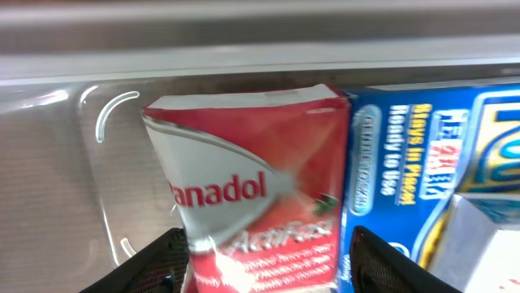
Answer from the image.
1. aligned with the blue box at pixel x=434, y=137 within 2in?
No.
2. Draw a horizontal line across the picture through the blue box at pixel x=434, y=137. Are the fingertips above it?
No.
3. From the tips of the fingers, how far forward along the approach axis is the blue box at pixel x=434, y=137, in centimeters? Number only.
1.9
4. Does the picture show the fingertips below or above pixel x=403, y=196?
Below.
